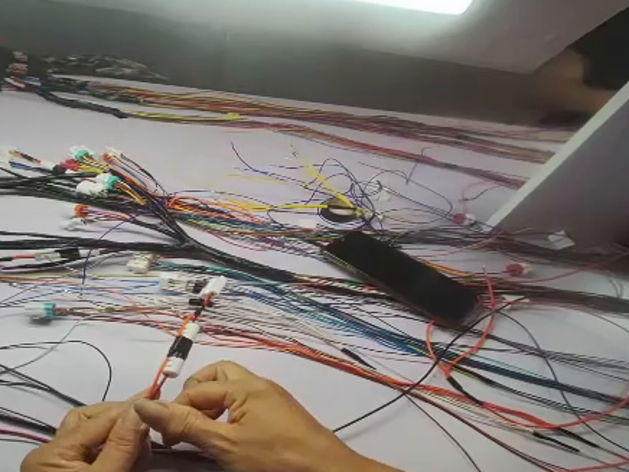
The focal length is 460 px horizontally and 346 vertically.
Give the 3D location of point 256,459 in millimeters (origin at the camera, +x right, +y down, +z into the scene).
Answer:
(-29, 148, 211)

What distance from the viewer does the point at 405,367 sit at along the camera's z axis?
407mm

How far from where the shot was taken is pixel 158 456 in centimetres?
28.7

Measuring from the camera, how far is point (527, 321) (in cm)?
51.6

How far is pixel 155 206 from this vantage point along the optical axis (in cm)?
48.7

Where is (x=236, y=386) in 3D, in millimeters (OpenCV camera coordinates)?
(-46, 117, 250)

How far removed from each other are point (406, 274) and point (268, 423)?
1.503 feet

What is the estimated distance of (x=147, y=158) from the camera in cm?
59.7

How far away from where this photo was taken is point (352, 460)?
0.705ft

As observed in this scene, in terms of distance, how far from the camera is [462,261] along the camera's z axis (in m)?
0.57

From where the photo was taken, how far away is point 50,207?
449mm

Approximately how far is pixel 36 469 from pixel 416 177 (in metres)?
0.67

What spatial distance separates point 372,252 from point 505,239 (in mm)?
165

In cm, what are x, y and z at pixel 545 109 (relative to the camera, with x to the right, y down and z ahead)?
(58.4, -42.6, 136.6)

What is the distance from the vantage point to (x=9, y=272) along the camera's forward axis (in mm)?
373
